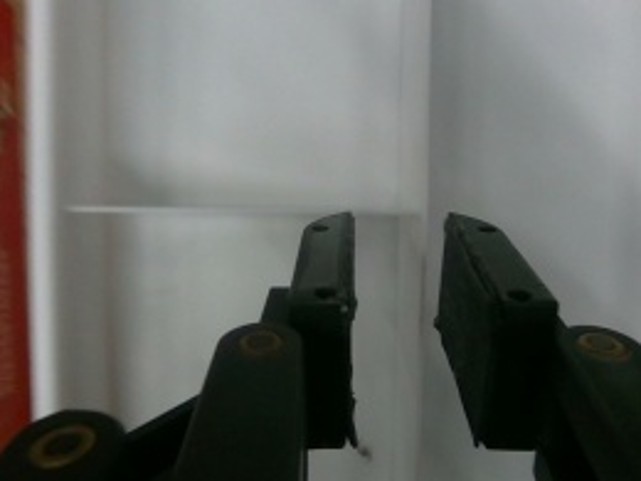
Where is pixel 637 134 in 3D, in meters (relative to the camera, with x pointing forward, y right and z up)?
(0.145, 0.089, 0.030)

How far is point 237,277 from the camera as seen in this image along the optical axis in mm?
140

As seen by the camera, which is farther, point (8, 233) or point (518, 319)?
point (8, 233)

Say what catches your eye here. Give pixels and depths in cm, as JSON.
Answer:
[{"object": "inner divider wall", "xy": [417, 127], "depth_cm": 13.7}]

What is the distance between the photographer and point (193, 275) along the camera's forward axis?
0.457 feet

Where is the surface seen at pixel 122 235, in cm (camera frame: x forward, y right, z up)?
(13.7, -5.0, 0.1)

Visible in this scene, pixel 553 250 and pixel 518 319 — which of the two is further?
pixel 553 250

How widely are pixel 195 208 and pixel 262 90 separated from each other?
3.5cm

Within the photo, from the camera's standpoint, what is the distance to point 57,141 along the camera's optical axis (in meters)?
0.127

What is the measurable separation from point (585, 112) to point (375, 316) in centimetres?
8.1

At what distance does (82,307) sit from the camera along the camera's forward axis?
136mm

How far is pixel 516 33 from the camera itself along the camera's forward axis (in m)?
0.141

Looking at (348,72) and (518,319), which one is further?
(348,72)

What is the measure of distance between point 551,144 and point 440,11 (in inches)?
1.83

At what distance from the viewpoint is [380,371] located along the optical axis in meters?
0.134

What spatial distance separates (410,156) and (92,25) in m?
0.085

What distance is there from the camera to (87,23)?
13.3 cm

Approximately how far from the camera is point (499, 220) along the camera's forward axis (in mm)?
143
